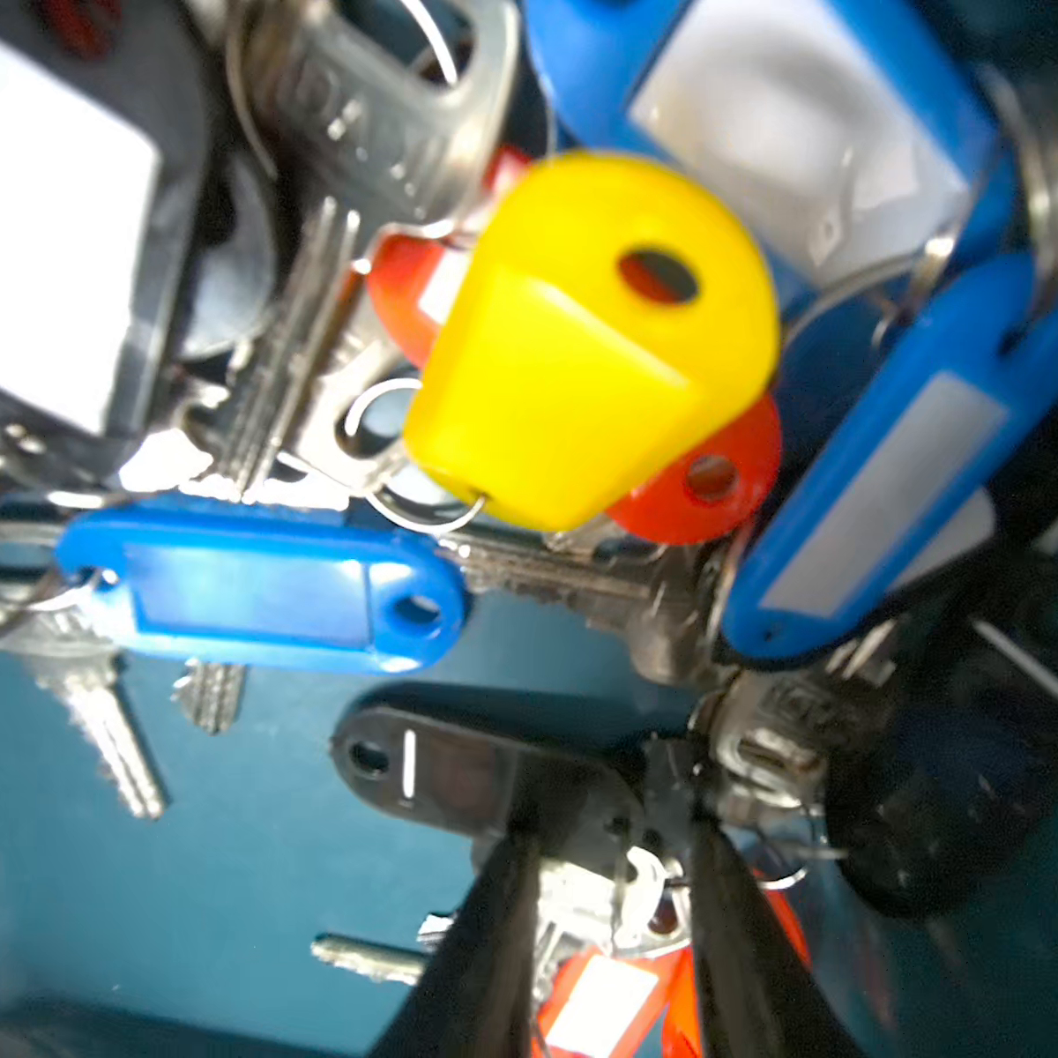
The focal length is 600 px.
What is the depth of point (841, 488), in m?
0.06
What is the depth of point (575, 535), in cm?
7.3
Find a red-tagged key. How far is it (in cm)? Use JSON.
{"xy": [414, 280], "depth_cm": 5.9}
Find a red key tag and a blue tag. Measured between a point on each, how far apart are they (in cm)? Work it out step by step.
Red key tag: pixel (709, 490), depth ≈ 6.4 cm
Blue tag: pixel (238, 585), depth ≈ 7.4 cm
Gap in the image plane ≈ 5.8 cm
Depth gap = 7.4 − 6.4 = 1.0 cm
Total distance = √(gap in the image plane² + depth gap²) = √(5.8² + 1.0²) = 5.9 cm
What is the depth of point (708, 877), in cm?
8.3
